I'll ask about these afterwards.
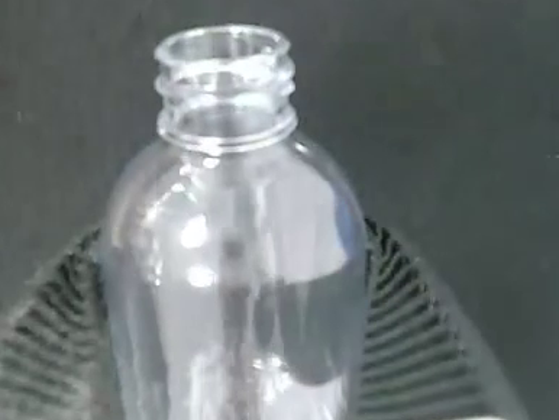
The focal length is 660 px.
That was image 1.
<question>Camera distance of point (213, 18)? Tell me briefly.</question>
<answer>It's roughly 0.217 metres from the lens.</answer>
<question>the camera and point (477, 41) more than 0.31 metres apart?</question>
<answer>No.</answer>
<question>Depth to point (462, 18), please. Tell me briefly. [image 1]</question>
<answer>Around 0.232 metres.</answer>
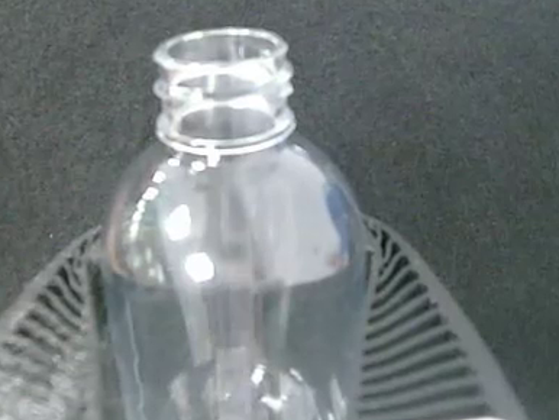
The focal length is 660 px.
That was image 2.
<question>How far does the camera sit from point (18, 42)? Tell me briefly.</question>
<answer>Its depth is about 0.233 metres.</answer>
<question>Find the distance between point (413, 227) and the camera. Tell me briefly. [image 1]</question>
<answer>0.235 metres, roughly.</answer>
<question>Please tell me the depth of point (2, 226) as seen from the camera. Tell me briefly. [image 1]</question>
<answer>About 0.210 metres from the camera.</answer>
